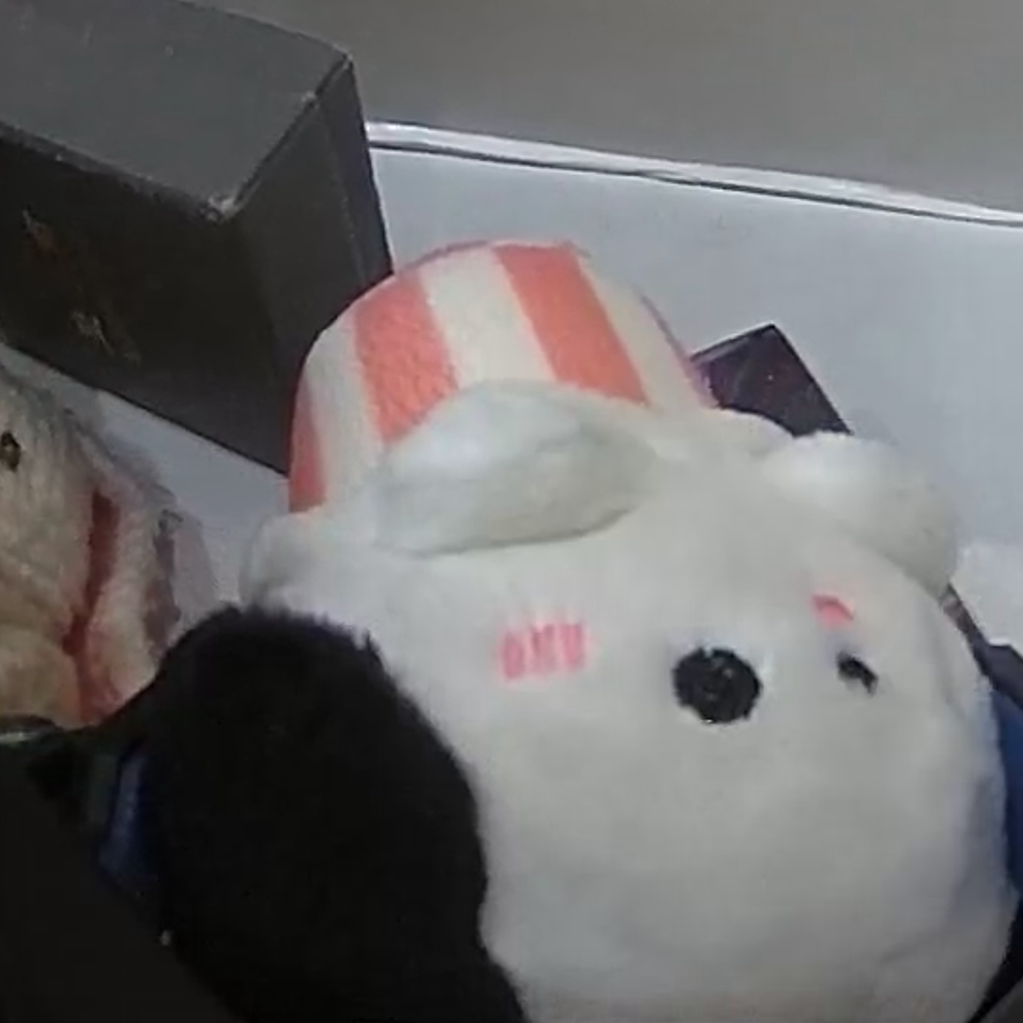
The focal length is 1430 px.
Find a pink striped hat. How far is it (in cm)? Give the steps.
Position in the image: (466, 315)
Endpoints: (298, 398), (650, 307)
Size in pixels = sqrt((650 - 298)^2 + (398 - 307)^2) = 364 px
Actual size: about 4.0 cm
Distance from the camera = focal length * actual size / size in pixels = 1430 * 4.0 / 364 = 15.7 cm
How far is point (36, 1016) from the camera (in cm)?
6.0
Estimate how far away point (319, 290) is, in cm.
20.5
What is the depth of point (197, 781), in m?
0.095
